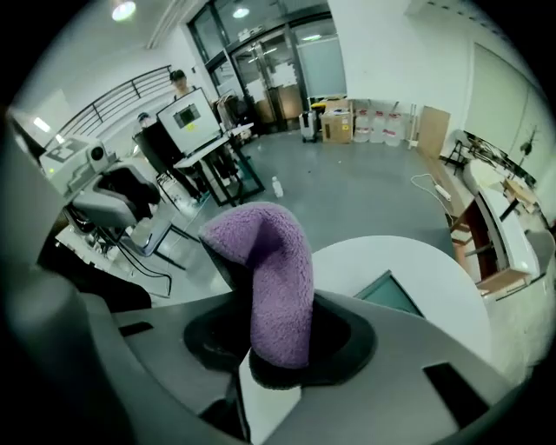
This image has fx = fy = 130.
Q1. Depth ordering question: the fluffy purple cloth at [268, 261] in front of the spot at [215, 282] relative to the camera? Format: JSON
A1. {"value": true}

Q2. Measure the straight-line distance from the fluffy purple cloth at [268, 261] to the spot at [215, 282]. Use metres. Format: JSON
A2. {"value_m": 1.18}

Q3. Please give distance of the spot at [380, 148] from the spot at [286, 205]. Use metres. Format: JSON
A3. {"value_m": 1.84}

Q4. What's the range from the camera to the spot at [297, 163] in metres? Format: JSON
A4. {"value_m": 1.81}

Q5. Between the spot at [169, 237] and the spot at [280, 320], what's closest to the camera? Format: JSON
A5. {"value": "spot at [280, 320]"}

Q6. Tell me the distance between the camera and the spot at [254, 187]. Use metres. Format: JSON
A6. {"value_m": 1.66}

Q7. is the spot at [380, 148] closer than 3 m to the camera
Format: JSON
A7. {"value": true}

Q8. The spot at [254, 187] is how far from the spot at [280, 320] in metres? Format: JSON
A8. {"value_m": 1.72}

